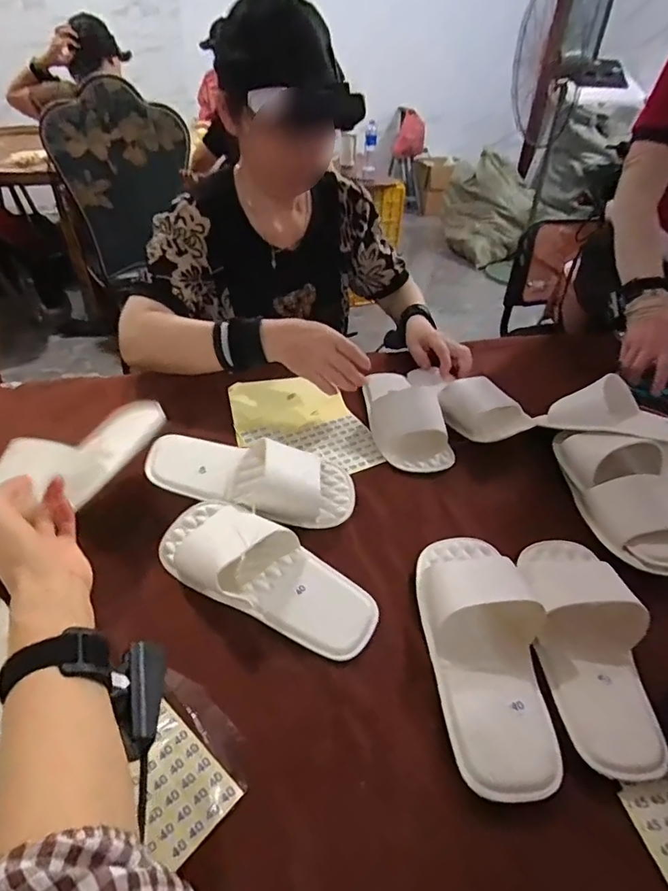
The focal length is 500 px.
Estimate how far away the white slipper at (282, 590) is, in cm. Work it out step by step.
Edge pixels: (172, 522), (376, 628)
Real span parallel to the image plane ≈ 22.4 cm
Span in the image = sqrt((376 - 172)^2 + (628 - 522)^2) = 230 px
Depth = focal length * real span / span in the image = 500 * 22.4 / 230 = 48.7 cm
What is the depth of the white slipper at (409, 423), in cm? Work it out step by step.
Edge pixels: (405, 377), (405, 472)
Real span parallel to the image plane ≈ 13.8 cm
Span in the image = 472 - 377 = 95 px
Depth = focal length * real span / span in the image = 500 * 13.8 / 95 = 72.6 cm
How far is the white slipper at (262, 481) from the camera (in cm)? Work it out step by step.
Edge pixels: (151, 446), (355, 504)
Real span parallel to the image plane ≈ 24.9 cm
Span in the image = sqrt((355 - 151)^2 + (504 - 446)^2) = 212 px
Depth = focal length * real span / span in the image = 500 * 24.9 / 212 = 58.7 cm
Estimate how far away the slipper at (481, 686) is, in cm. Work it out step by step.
Edge pixels: (463, 537), (526, 803)
Real span parallel to the image plane ≈ 24.5 cm
Span in the image = sqrt((526 - 463)^2 + (803 - 537)^2) = 273 px
Depth = focal length * real span / span in the image = 500 * 24.5 / 273 = 44.9 cm
